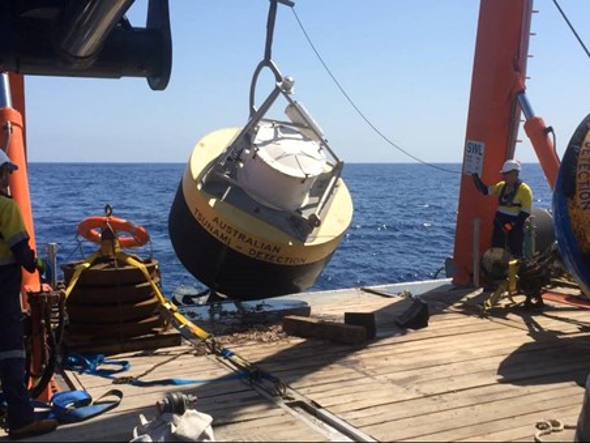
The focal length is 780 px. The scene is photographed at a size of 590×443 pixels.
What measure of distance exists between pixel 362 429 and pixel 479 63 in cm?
698

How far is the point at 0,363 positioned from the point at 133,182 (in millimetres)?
73125

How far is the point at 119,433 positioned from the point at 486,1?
7.96m

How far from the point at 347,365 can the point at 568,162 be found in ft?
9.06

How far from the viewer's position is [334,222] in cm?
965

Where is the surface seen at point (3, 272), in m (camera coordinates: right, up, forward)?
(-1.89, -0.33, 5.12)

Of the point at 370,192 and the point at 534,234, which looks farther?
the point at 370,192

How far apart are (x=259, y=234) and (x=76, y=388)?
9.88 ft

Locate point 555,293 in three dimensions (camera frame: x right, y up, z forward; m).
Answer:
(3.33, -0.92, 9.98)

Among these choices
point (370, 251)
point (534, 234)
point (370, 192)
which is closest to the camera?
point (534, 234)

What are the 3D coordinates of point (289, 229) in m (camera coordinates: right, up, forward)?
(-0.07, -0.09, 8.98)

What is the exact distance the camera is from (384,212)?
4533cm

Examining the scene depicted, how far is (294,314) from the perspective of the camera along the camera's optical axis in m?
8.81

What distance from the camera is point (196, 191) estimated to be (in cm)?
892

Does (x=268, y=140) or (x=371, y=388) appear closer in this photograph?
(x=371, y=388)

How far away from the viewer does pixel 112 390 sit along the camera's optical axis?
6012 millimetres

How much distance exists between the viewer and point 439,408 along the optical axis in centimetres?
559

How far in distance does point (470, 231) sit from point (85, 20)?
7520mm

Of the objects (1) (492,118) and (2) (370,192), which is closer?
(1) (492,118)

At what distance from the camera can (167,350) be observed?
7.35m

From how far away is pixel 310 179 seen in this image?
933 cm

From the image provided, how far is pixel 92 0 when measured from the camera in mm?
4249

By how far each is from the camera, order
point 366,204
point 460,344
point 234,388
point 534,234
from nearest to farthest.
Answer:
point 234,388 → point 460,344 → point 534,234 → point 366,204
